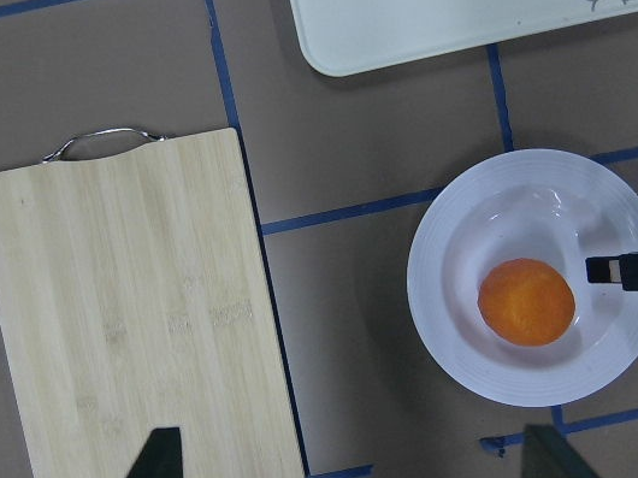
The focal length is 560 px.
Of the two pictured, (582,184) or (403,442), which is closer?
(582,184)

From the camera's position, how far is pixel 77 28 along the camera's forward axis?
19.52 inches

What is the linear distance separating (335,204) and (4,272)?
0.305 metres

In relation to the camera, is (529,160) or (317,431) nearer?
(529,160)

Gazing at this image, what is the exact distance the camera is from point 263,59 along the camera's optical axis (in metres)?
0.501

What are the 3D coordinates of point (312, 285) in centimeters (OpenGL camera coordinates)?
(-0.6, -4.3, -51.2)

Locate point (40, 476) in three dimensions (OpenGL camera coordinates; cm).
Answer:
(-25.6, -21.8, -50.5)

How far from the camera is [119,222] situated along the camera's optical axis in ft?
1.630

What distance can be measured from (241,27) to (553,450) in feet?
1.498

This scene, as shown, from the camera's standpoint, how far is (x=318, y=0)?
49.8cm

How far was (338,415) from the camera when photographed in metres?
0.516

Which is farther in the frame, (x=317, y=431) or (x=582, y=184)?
(x=317, y=431)

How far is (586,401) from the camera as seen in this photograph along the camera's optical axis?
0.523 meters

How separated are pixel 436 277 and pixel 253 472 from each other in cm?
24.4

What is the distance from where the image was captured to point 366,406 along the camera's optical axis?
1.696 feet

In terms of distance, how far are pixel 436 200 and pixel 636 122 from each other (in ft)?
0.677

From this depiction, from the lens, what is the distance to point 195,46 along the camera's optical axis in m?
0.499

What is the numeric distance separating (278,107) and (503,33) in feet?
0.695

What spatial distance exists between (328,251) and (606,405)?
0.969 feet

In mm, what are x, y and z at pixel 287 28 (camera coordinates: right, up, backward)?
(-29, 189, -501)

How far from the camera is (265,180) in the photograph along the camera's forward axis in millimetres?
506
